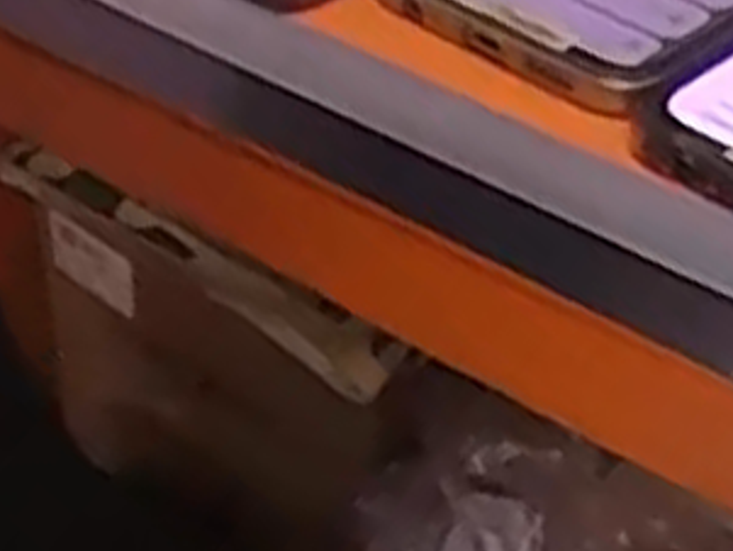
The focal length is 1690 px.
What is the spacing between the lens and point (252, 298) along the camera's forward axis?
0.766m

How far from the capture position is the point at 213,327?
32.08 inches

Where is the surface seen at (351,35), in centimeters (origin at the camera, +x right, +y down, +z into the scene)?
(-0.3, -5.4, 38.1)

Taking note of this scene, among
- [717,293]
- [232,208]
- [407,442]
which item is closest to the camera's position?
[717,293]

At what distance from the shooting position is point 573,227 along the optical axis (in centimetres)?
32.6

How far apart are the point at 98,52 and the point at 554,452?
13.96 inches

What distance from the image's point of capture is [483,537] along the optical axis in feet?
2.346

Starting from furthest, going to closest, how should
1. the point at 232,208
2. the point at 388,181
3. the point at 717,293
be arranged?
the point at 232,208 > the point at 388,181 > the point at 717,293

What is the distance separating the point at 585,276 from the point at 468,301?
3.4cm

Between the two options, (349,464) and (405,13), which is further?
(349,464)

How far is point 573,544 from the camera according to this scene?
0.677m

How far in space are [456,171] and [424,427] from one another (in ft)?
1.318

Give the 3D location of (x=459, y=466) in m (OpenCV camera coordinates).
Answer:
(0.039, 0.081, 0.713)

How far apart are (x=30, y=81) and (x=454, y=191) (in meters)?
0.130

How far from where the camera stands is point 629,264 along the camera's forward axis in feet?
1.048

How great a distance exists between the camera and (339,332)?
746 millimetres

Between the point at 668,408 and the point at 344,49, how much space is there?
0.108 m

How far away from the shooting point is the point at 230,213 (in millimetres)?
400

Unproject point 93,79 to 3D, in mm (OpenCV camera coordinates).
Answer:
(-64, -46, 405)

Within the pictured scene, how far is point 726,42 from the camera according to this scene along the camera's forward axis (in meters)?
0.367

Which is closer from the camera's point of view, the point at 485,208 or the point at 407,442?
the point at 485,208

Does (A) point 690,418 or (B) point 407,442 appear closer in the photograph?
(A) point 690,418

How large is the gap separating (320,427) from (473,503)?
10.1cm
